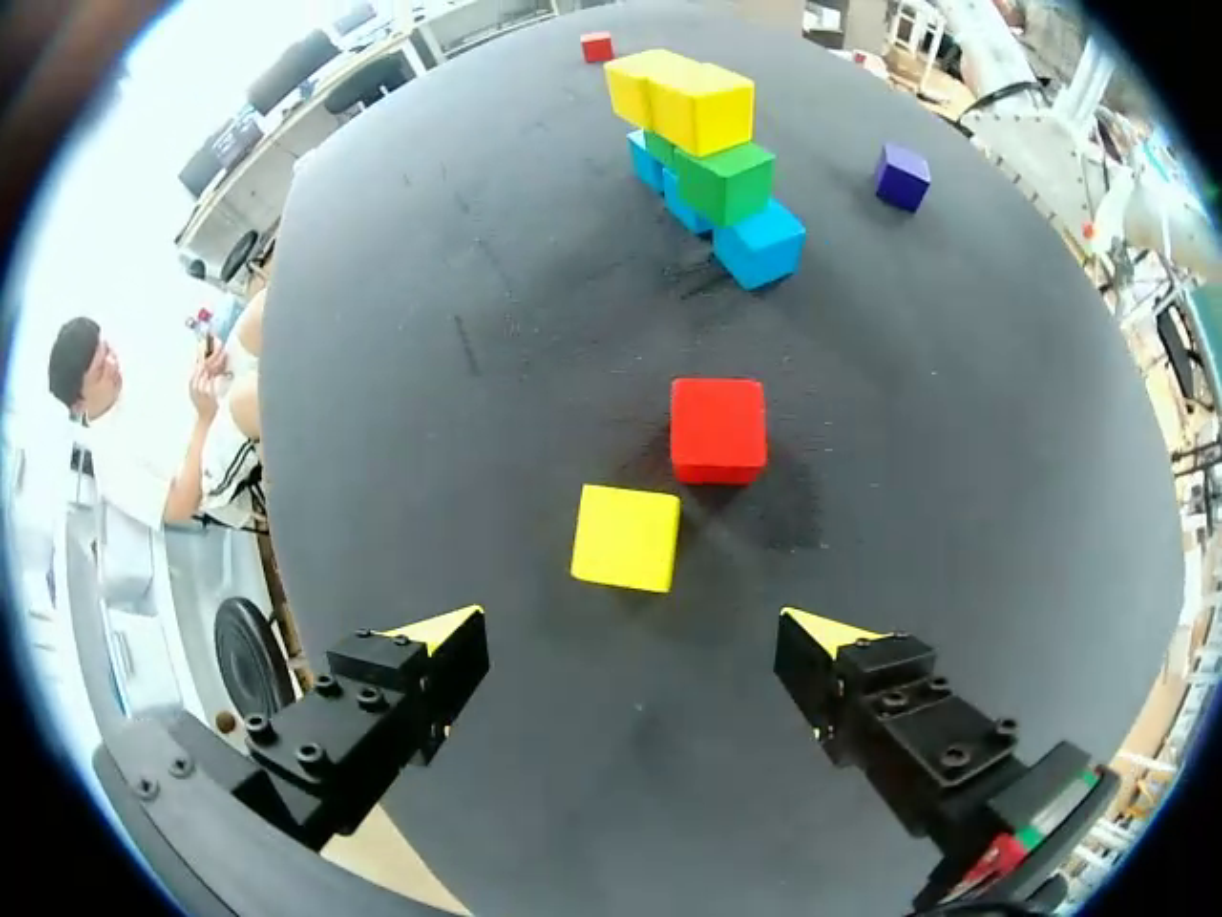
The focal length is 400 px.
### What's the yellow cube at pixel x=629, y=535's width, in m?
0.03 m

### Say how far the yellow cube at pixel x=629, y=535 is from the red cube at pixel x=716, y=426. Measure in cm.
5 cm

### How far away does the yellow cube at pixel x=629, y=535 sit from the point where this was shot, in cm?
13 cm

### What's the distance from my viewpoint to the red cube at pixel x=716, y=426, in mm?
132 mm

